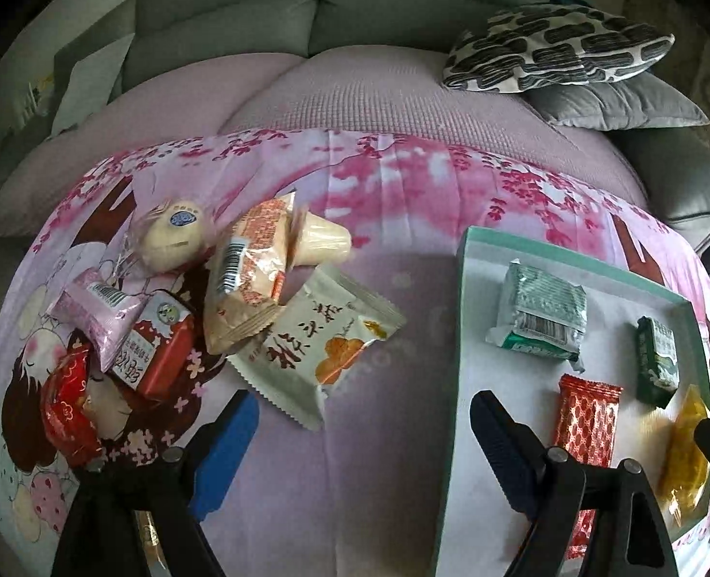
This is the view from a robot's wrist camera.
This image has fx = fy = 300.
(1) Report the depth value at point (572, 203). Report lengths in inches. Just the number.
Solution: 9.9
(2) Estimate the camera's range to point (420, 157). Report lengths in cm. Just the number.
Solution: 27.5
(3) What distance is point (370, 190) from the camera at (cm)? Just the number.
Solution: 24.6
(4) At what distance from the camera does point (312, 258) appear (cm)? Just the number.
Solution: 18.9
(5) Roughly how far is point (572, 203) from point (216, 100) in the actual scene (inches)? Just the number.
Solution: 23.6
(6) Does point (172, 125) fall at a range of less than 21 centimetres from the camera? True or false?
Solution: False
